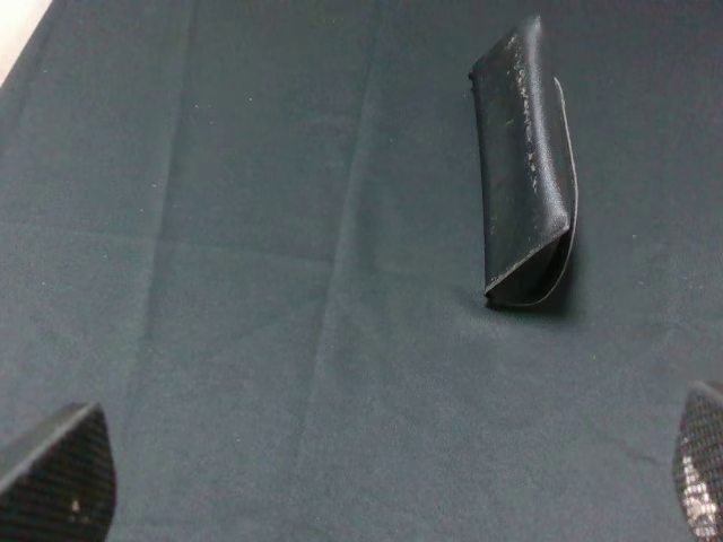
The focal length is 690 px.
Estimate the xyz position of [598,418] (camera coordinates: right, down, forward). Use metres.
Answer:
(0.131, 0.082, 0.380)

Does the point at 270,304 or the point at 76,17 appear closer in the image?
the point at 270,304

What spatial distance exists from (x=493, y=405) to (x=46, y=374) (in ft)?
0.77

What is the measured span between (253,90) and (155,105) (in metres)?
0.07

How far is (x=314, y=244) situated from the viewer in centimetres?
41.5

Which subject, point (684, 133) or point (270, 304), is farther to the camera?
point (684, 133)

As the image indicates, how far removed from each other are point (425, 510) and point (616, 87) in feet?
1.12

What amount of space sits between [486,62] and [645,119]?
127mm

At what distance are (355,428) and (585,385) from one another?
13.3 cm

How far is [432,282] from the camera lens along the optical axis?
0.41 m

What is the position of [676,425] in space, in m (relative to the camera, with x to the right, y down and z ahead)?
(0.173, 0.086, 0.381)

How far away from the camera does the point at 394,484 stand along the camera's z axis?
1.150 feet

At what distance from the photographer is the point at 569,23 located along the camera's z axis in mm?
542

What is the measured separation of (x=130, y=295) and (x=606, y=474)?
0.899 feet

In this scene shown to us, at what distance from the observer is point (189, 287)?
391 millimetres

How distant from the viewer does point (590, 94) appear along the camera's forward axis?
50.5cm

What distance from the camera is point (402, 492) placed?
0.35 meters

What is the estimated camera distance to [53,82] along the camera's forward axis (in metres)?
0.46

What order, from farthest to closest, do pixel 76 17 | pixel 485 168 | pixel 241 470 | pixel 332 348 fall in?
pixel 76 17 > pixel 485 168 > pixel 332 348 > pixel 241 470

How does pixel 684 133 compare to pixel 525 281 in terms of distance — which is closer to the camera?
pixel 525 281

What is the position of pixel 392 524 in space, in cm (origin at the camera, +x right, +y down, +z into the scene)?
(1.6, 12.6, 34.1)

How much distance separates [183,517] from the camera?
0.33m

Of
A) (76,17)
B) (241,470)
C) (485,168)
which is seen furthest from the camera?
(76,17)
